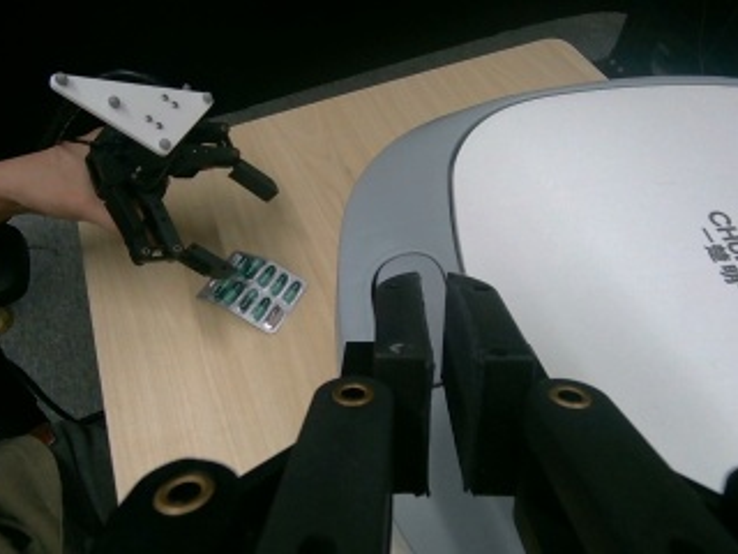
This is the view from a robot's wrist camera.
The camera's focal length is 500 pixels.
The actual distance between the surface at x=307, y=195 and the surface at x=44, y=361 is close to 36.6 in.
Along the camera's viewing axis, the surface at x=573, y=70 is 23.2 in out.
Taking depth into account, the surface at x=268, y=414 and the surface at x=192, y=114 are 8.6 in apart.
The vector from the surface at x=633, y=81 to the surface at x=114, y=86 has a length of 11.3 in.
Of the surface at x=307, y=195 and the surface at x=44, y=361, the shallower in depth is the surface at x=307, y=195.
The surface at x=633, y=81 sits 7.5 in from the camera.
Of the surface at x=268, y=414 and the surface at x=114, y=86, the shallower in depth is the surface at x=114, y=86.
Measured from the camera, the surface at x=192, y=114 is 13.1 in away.
